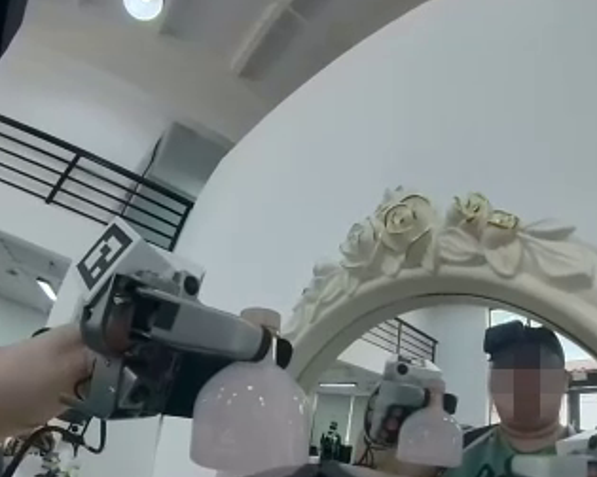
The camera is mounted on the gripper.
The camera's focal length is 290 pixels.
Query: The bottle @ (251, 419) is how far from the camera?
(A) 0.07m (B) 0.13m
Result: B
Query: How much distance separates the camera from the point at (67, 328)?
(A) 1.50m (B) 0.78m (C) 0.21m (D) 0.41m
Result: C
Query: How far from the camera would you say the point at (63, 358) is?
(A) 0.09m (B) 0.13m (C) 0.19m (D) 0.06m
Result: C
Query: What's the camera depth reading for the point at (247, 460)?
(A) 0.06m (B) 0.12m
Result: B
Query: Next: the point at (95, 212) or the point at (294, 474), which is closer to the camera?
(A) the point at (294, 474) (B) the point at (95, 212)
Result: A
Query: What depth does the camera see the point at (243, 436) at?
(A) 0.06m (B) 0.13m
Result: B
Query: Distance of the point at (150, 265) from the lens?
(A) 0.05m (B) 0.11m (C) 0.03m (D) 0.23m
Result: D
